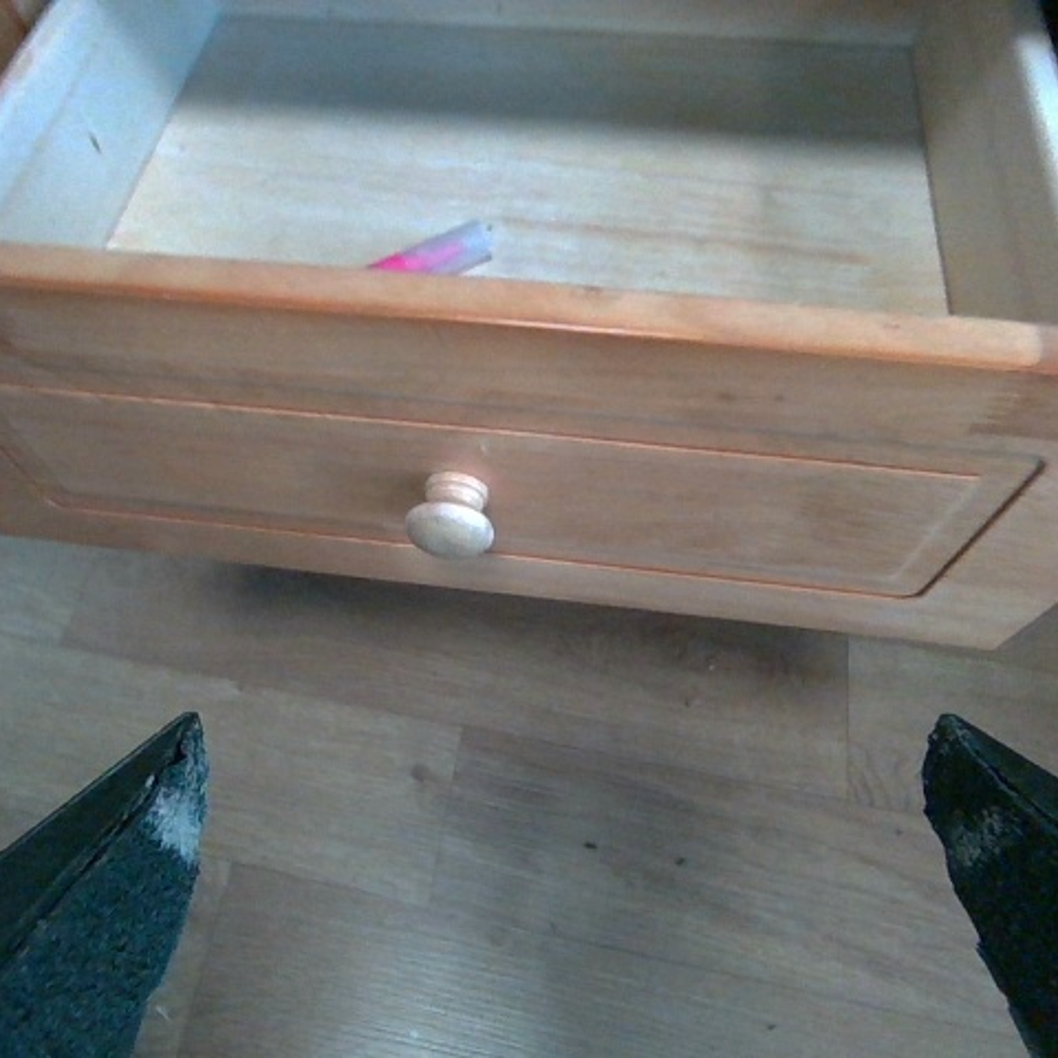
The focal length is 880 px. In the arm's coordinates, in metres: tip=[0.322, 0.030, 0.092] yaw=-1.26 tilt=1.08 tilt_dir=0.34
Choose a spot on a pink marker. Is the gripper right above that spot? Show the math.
Pink marker: at (433, 247)
Where the gripper would land: (528, 1007)
Gap right in the picture: about -0.034 m
Gap up in the picture: about 0.249 m
Picture right, in the arm's axes = (cos(yaw), sin(yaw)) = (cos(-1.26), sin(-1.26)) = (0.306, -0.952)
Picture up, in the arm's axes = (-sin(yaw), cos(yaw)) = (0.952, 0.306)
Move = gap right * picture right + gap up * picture up = -0.034 * (0.306, -0.952) + 0.249 * (0.952, 0.306) = (0.227, 0.109) m
Target = tip + move = (0.322, 0.030) + (0.227, 0.109) = (0.549, 0.139) m
Distance to move = sqrt(0.227^2 + 0.109^2) = 0.252 m
Lined up (within 0.02 m)? 0.252 >= 0.02, so no
